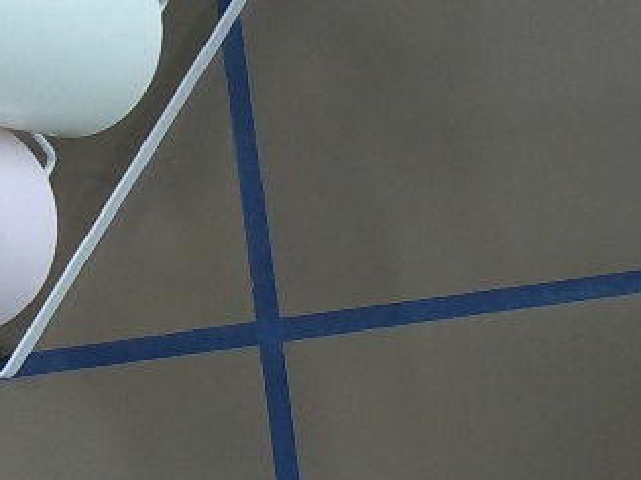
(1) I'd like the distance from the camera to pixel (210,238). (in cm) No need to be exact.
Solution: The camera is 41cm from pixel (210,238).
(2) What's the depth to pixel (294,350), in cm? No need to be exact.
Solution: It's roughly 40cm from the lens.
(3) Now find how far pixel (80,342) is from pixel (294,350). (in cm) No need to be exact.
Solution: I'd say 9cm.
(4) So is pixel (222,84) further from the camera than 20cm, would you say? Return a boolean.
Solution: True
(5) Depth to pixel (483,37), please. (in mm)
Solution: It's roughly 422mm from the lens.
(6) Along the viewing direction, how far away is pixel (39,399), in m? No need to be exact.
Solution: The depth is 0.40m.
